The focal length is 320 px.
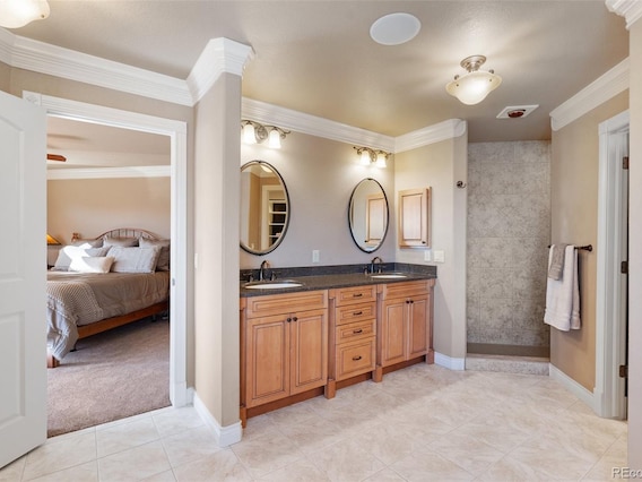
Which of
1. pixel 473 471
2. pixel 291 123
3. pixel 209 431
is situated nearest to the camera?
pixel 473 471

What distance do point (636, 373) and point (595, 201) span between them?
59.7 inches

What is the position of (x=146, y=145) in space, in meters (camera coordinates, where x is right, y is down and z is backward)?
(-2.43, -1.33, -4.51)

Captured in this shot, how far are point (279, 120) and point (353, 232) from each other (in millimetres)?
1354

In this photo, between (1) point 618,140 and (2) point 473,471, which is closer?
(2) point 473,471

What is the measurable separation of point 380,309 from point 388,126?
74.3 inches

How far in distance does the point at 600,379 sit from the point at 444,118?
2510 mm

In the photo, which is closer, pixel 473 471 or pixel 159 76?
pixel 473 471

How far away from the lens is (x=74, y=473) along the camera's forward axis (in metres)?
1.76

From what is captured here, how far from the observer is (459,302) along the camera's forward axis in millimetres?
3213

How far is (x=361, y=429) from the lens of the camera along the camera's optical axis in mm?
2173

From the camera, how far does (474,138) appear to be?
3.67 meters

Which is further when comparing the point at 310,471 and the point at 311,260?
the point at 311,260

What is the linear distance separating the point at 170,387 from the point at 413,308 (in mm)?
2277

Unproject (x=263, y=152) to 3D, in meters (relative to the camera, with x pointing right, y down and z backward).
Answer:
(-0.52, -0.81, -2.93)

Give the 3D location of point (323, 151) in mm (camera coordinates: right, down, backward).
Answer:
(30, -920, -3296)

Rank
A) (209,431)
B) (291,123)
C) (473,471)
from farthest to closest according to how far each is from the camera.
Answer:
(291,123), (209,431), (473,471)

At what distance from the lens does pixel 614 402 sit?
2331mm

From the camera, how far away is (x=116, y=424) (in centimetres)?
223

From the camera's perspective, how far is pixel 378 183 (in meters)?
3.69

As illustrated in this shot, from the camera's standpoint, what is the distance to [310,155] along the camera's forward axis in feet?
10.5

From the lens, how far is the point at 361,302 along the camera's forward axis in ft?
9.27

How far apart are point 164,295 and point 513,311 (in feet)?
15.7
